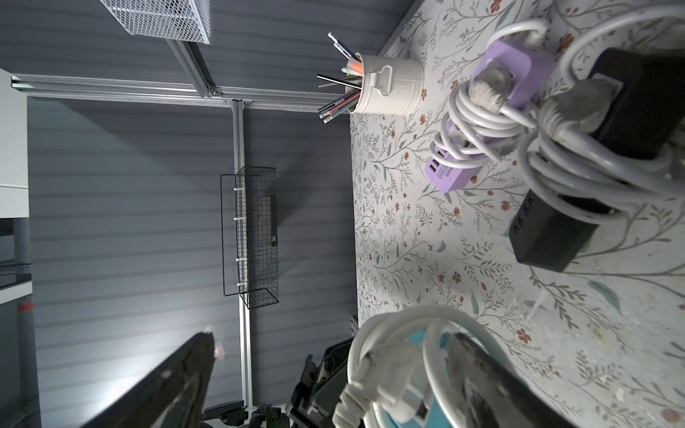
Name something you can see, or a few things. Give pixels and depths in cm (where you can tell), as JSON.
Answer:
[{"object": "plug", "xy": [392, 385]}, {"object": "black strip", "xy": [548, 237], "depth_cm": 19.5}, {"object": "purple strip", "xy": [448, 174]}]

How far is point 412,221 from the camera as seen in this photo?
47.2cm

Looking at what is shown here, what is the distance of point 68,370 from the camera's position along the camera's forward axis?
0.678m

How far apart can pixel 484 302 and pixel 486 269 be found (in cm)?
4.3

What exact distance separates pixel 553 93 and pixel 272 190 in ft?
2.349

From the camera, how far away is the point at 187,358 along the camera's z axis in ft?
0.265

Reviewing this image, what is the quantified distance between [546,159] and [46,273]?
109.2 cm

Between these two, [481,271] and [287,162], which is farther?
[287,162]

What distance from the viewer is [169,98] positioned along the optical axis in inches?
28.79

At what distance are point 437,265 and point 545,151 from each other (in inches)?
10.57

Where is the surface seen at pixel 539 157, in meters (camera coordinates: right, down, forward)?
(0.159, -0.037, 0.183)

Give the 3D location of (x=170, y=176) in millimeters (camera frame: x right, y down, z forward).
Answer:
(-503, -98, 747)

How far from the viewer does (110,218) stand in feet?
2.320

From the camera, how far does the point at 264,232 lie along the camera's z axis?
722 millimetres

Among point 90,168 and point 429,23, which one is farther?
point 90,168

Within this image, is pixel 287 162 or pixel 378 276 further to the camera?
pixel 287 162

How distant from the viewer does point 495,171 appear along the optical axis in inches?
11.52

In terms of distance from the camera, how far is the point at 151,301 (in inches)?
28.67
